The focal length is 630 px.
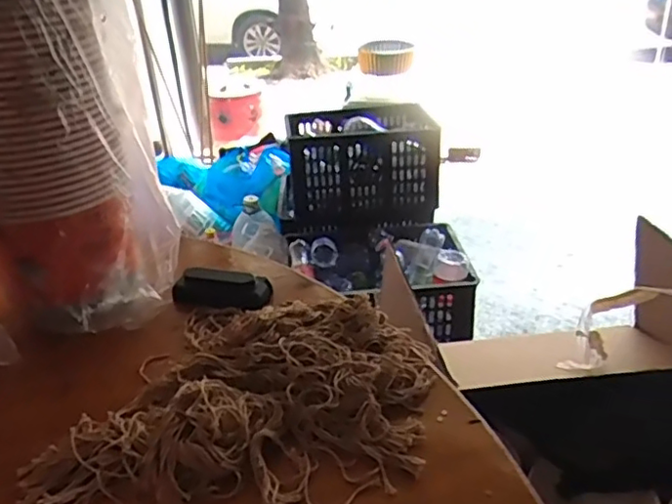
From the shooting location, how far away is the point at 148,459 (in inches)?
19.03

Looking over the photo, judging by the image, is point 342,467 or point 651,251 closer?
point 342,467

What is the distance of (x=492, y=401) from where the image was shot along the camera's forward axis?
892mm

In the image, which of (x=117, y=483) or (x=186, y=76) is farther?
(x=186, y=76)

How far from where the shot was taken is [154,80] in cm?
267.2

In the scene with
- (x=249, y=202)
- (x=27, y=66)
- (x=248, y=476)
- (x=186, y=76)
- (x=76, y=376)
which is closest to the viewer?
(x=248, y=476)

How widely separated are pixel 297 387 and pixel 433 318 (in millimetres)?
1147

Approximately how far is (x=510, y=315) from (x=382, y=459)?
1.584 meters

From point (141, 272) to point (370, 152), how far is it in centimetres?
116.8

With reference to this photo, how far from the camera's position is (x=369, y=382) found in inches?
21.13

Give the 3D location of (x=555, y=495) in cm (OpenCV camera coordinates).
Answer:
(29.7, 33.0, 85.4)

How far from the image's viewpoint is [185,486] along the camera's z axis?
469 millimetres

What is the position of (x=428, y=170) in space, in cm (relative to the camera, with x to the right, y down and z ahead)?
(27.4, -24.2, 187.5)

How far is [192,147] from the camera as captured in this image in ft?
9.353

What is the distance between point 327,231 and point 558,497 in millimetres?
1166

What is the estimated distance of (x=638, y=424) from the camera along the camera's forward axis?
2.865 ft

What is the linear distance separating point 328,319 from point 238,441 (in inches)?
6.31

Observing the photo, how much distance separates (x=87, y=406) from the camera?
55.9 cm

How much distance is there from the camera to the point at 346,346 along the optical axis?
581mm

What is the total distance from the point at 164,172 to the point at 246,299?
203.0 centimetres

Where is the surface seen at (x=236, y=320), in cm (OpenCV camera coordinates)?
(-9.8, 6.8, 62.5)

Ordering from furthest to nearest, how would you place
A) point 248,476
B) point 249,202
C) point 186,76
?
point 186,76 > point 249,202 > point 248,476

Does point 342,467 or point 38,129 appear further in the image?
point 38,129
